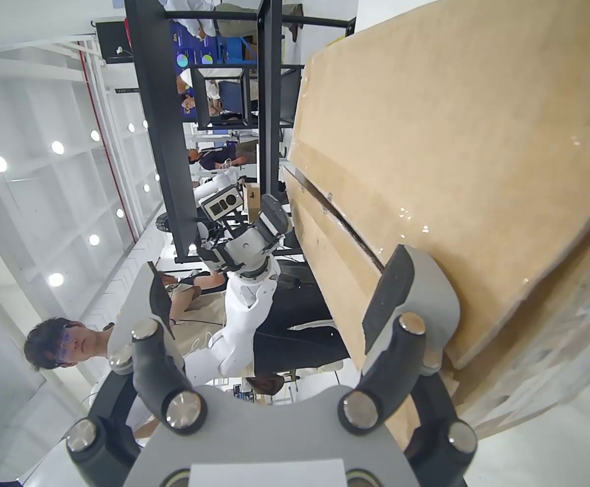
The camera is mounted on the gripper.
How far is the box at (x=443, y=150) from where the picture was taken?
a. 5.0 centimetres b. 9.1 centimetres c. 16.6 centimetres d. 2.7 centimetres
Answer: b
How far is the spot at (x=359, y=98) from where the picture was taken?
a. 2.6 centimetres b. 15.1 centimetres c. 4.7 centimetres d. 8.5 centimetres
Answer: b
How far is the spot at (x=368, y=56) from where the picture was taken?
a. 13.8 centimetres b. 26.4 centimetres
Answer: a
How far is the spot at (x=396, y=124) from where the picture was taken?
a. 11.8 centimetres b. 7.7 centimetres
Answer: a
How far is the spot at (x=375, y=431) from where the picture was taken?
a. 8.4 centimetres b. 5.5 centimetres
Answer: b
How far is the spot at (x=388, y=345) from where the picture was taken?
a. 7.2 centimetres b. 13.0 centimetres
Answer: a
